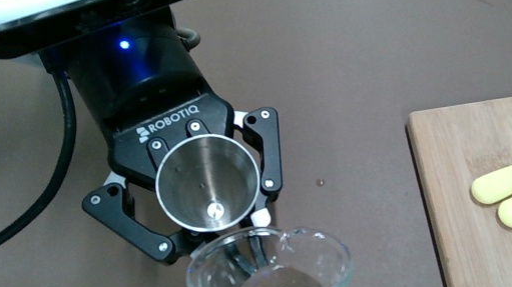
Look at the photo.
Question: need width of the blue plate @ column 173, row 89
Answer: I don't see the blue plate anywhere in the frame.

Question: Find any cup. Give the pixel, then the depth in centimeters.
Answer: column 208, row 185, 18.5 centimeters

